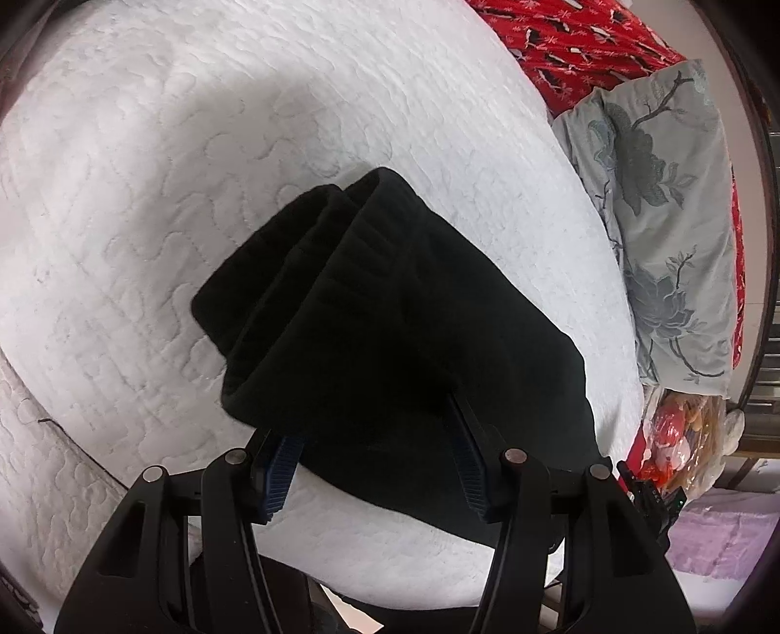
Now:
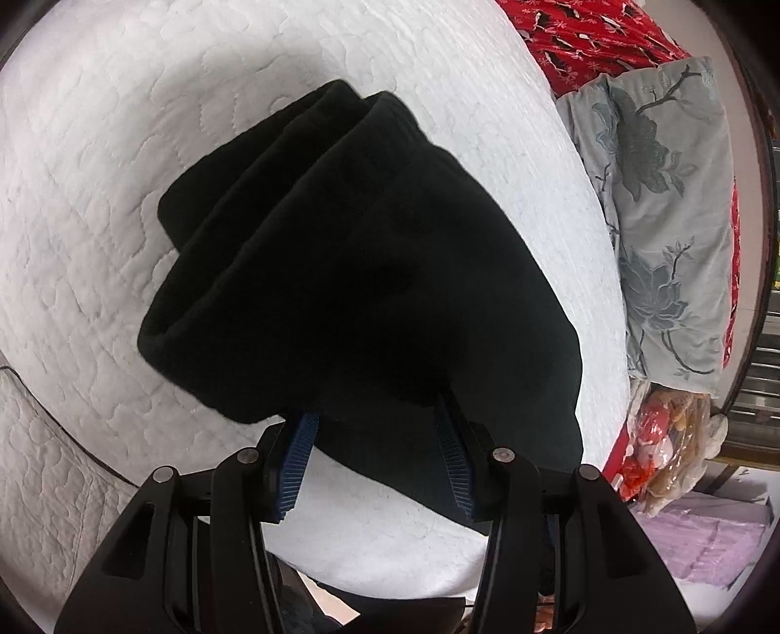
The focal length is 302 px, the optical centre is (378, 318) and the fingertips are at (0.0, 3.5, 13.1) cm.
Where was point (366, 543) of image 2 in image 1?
[385, 561]
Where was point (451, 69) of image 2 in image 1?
[445, 119]
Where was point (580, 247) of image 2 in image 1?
[582, 273]
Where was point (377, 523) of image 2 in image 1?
[395, 544]
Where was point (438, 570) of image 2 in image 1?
[454, 583]
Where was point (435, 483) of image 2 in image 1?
[448, 503]
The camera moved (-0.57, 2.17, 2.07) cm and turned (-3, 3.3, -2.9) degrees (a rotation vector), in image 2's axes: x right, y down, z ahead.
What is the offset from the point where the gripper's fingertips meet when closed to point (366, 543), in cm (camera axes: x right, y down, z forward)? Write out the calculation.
Match in image 1: (385, 561)
Lens distortion: too large to triangulate
Estimated depth: about 14.4 cm
Right of the camera: about -0.7 cm
Down from the camera: about 13.5 cm
Offset = (right, down, depth) - fingertips = (-0.7, 13.5, 14.4) - (0.0, 3.5, 13.1) = (-0.7, 10.0, 1.3) cm
Between the fingers? no
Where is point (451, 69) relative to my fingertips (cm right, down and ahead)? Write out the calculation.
Match in image 1: (445, 119)
Lens distortion: too large to triangulate
Estimated depth: about 14.1 cm
Right of the camera: about 4.7 cm
Down from the camera: about -16.1 cm
Offset = (right, down, depth) - fingertips = (4.7, -16.1, 14.1) - (0.0, 3.5, 13.1) = (4.7, -19.6, 1.0) cm
Between the fingers? no
